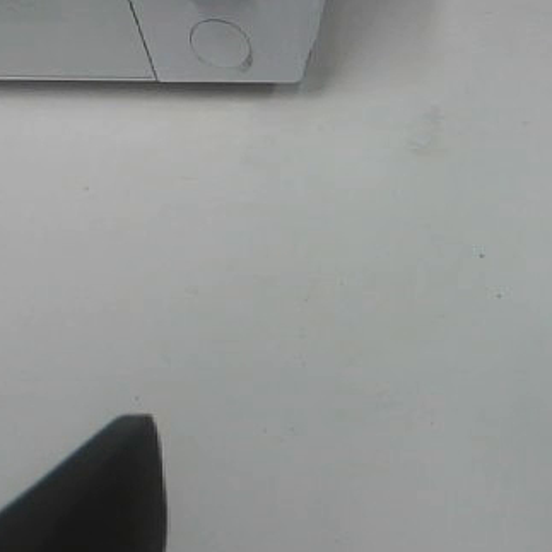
the round button at pixel (221, 45) left-right relation to gripper: left
the round button at pixel (221, 45) approach-axis distance ahead of gripper: 42 centimetres
